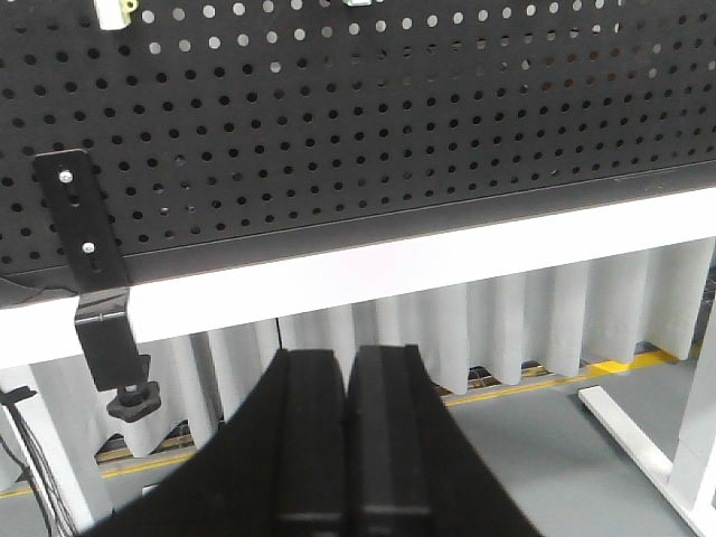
1. In this photo, does pixel 147,429 lie less than 170 centimeters from the point the shot was taken from?
(A) Yes
(B) No
A
2. Give me the depth of pixel 139,31.
(A) 54.0 centimeters
(B) 29.5 centimeters
B
3. I need to know which of pixel 552,439 and pixel 216,78 is farther from the camera.
(A) pixel 216,78
(B) pixel 552,439
B
